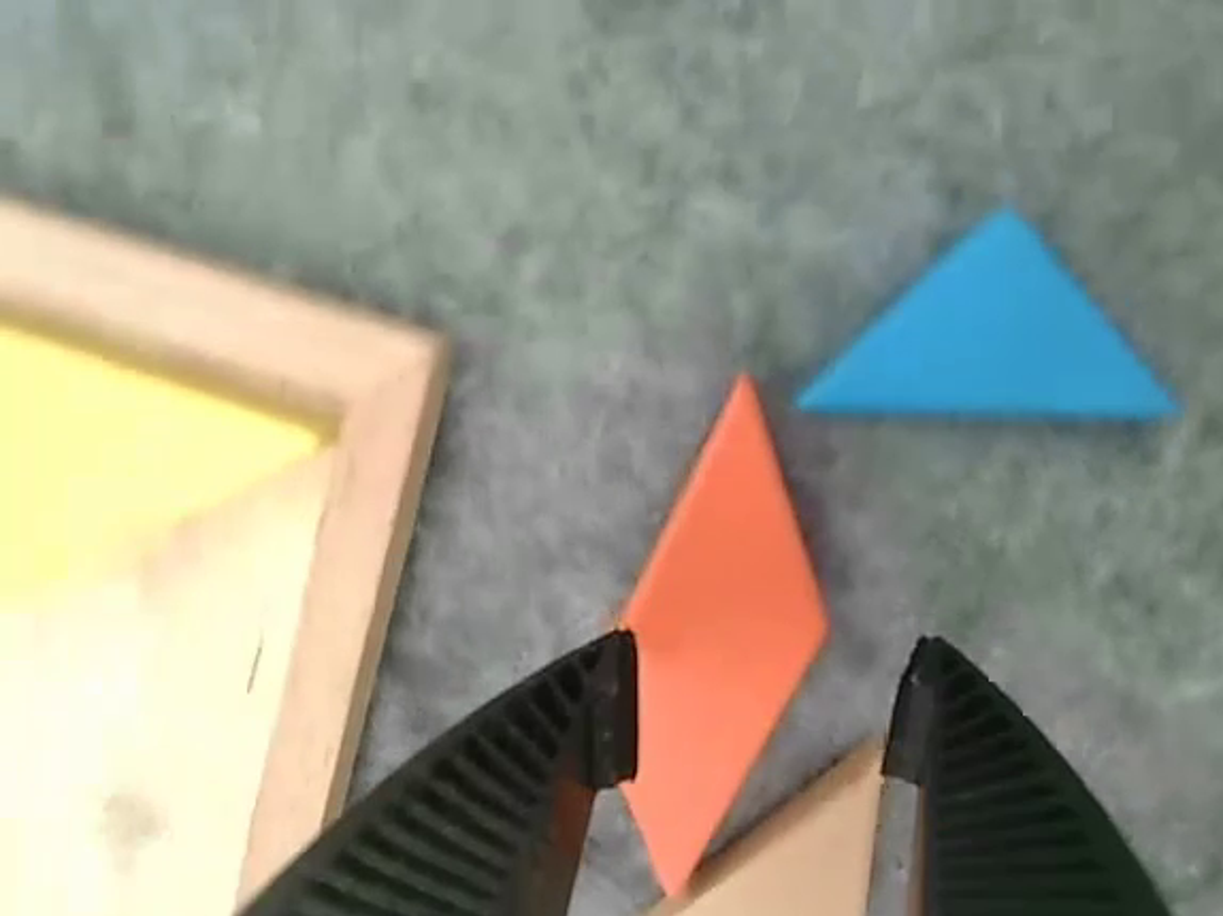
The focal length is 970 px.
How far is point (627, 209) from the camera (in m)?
0.126
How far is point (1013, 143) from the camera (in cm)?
12.2
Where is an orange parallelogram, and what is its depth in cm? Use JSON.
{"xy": [727, 618], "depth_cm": 13.3}
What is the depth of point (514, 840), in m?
0.091
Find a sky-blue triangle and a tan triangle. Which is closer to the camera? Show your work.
Sky-blue triangle: pixel (985, 337), depth ≈ 12.0 cm
Tan triangle: pixel (800, 887), depth ≈ 14.3 cm
Compare the depths: 12.0 < 14.3
Answer: sky-blue triangle
